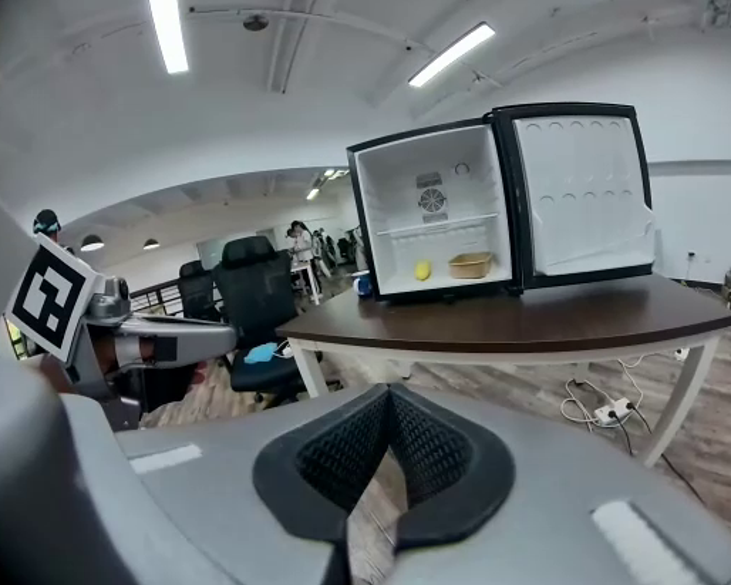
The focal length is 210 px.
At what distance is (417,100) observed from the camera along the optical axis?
2.828m

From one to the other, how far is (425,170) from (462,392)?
4.085 ft

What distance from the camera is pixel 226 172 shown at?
7.645 ft

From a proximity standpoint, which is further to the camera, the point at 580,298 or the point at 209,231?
the point at 209,231

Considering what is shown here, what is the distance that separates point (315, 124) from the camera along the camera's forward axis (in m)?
2.652

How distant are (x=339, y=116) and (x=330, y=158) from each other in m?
0.767

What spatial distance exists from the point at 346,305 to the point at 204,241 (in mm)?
4747

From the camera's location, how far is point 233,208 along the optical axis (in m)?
4.151

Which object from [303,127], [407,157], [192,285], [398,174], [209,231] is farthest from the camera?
[209,231]

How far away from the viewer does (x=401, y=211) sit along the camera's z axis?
0.750 metres

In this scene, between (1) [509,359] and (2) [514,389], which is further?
(2) [514,389]

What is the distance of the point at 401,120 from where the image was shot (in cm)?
325.5

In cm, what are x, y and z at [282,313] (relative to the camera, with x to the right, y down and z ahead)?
(-55.9, 14.7, 142.7)

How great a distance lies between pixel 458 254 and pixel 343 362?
59.47 inches

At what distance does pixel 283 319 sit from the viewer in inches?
56.30

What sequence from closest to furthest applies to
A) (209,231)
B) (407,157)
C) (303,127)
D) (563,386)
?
1. (407,157)
2. (563,386)
3. (303,127)
4. (209,231)

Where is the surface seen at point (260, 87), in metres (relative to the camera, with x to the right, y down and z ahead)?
(-1.597, -2.834, 2.164)

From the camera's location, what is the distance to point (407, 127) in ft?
10.985

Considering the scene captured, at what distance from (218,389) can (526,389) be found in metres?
2.391

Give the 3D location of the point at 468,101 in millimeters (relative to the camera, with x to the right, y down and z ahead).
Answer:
(1706, -3284, 2610)

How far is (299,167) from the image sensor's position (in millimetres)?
2724

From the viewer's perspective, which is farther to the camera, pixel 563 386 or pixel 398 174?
pixel 563 386

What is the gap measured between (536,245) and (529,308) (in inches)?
5.99
